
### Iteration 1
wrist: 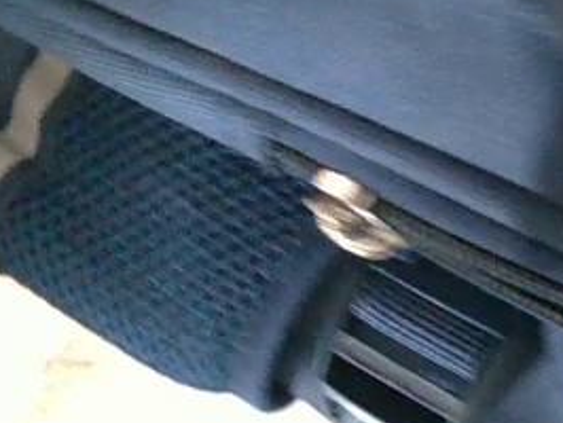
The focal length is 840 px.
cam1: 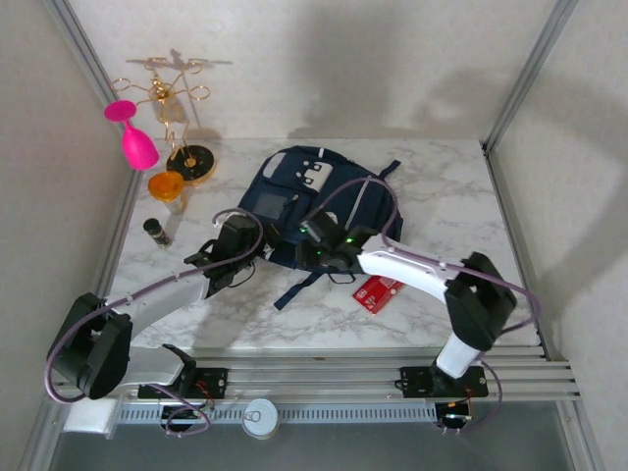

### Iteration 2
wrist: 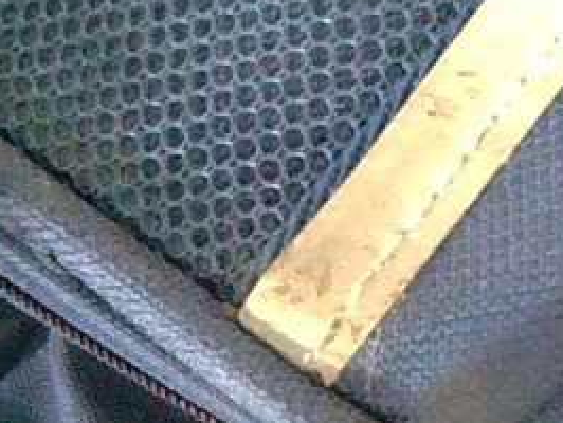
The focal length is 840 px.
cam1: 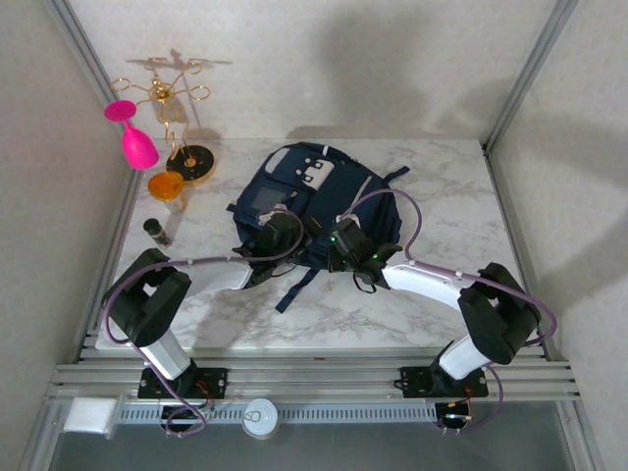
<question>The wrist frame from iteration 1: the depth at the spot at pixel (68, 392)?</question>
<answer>23.2 cm.</answer>
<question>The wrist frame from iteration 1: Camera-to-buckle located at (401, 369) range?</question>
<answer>14.2 cm.</answer>
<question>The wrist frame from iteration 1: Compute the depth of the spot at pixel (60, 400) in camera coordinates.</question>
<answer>23.3 cm.</answer>
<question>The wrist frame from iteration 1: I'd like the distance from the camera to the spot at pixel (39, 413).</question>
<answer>23.6 cm.</answer>
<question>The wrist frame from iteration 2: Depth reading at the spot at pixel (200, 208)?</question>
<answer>9.1 cm.</answer>
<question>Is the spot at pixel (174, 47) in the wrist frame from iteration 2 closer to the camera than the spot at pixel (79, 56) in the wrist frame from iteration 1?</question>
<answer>Yes.</answer>
